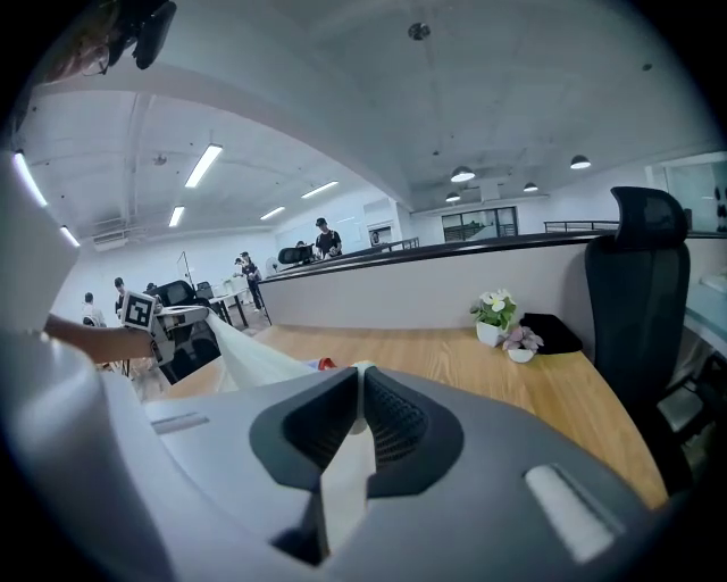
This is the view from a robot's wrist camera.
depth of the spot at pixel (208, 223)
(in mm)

Close to 4059 millimeters.

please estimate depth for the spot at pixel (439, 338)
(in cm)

Depth: 48 centimeters.

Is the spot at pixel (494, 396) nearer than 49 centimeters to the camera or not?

Yes

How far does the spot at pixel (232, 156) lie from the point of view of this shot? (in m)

2.49 meters or so.

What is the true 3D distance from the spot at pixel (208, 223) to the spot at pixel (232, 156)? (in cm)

My estimate is 273 centimeters.

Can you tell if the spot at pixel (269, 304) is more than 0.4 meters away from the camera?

Yes

